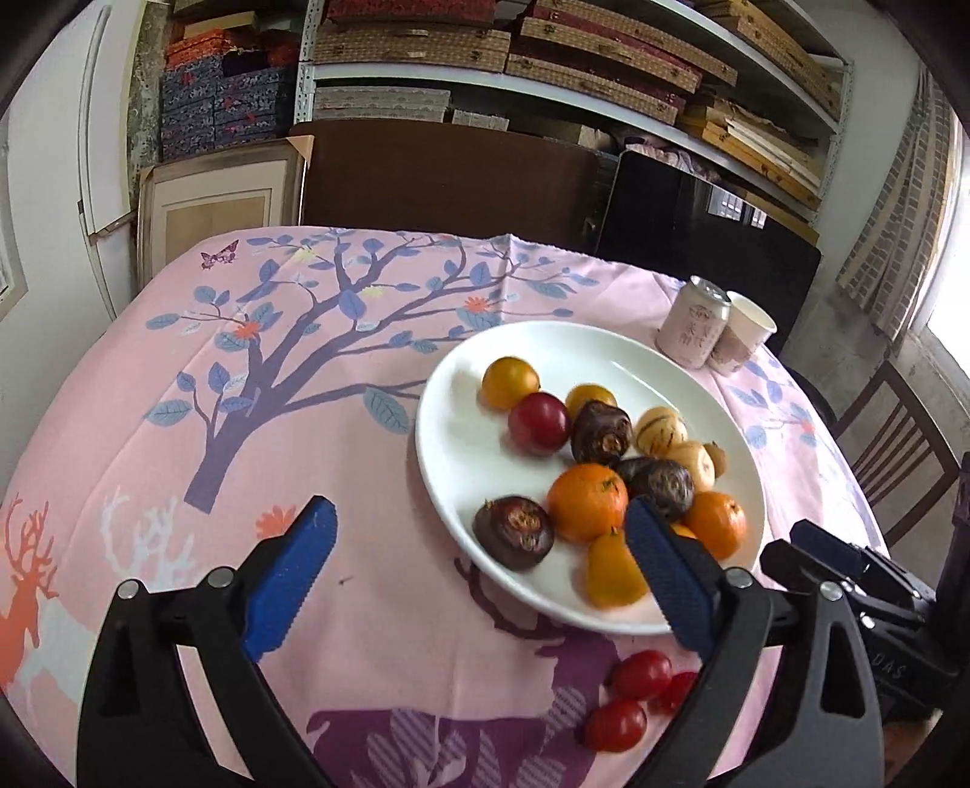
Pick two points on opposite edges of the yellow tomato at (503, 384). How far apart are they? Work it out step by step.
Real span ≈ 4.0 cm
Edges: (482, 399), (530, 366)
Apparent span = √((530 - 482)² + (399 - 366)²) = 58 px
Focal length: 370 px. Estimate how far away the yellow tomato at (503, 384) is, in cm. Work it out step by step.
Distance from the camera = focal length · real span / apparent span = 370 · 4.0 / 58 = 25.5 cm
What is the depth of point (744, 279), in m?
0.997
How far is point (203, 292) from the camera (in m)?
0.318
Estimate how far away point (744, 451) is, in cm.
24.3
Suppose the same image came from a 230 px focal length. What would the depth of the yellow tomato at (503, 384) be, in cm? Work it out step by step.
Distance from the camera = focal length · real span / apparent span = 230 · 4.0 / 58 = 15.9 cm
